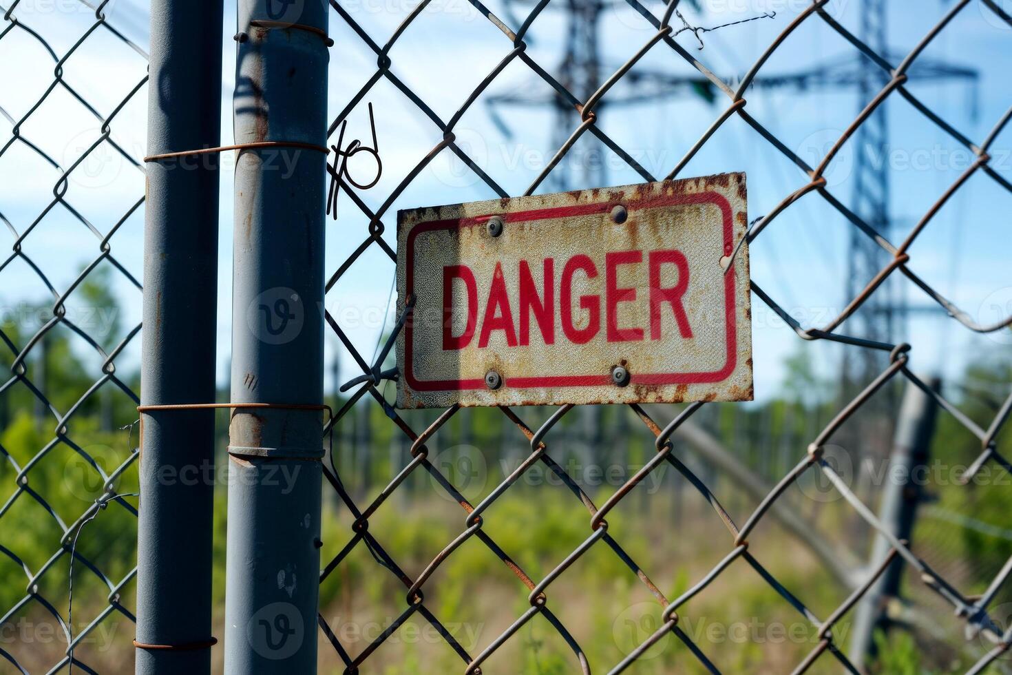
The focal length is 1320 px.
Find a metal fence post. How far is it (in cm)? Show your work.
Position in the image: (897, 513)
Opposite edges: (862, 663), (933, 379)
Size in the image = sqrt((933 - 862)^2 + (663 - 379)^2) = 293 px
Physical size ≈ 50.0 cm
Distance from the camera = focal length * physical size / size in the image = 1320 * 50.0 / 293 = 225.3 cm
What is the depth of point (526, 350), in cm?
112.5
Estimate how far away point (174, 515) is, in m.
1.148
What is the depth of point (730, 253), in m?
1.058
